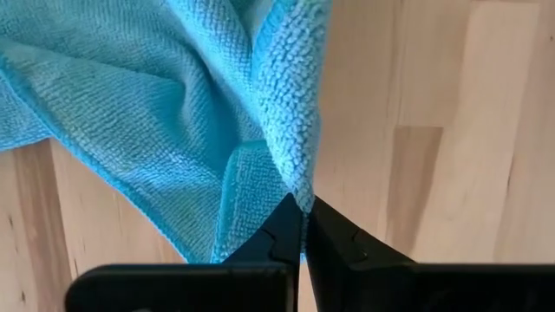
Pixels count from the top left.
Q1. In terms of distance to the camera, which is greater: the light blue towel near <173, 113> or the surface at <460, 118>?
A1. The surface at <460, 118> is more distant.

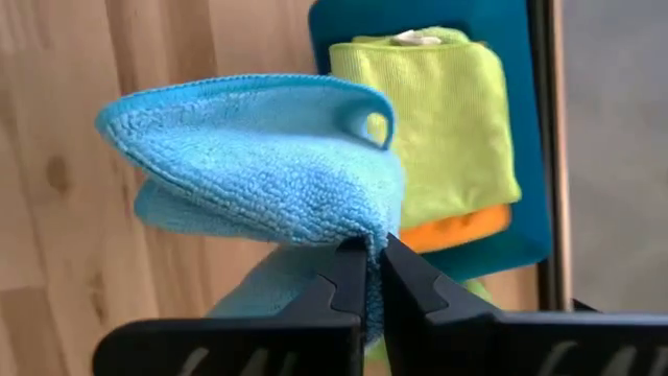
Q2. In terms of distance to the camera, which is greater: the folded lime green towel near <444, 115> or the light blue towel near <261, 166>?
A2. The folded lime green towel is more distant.

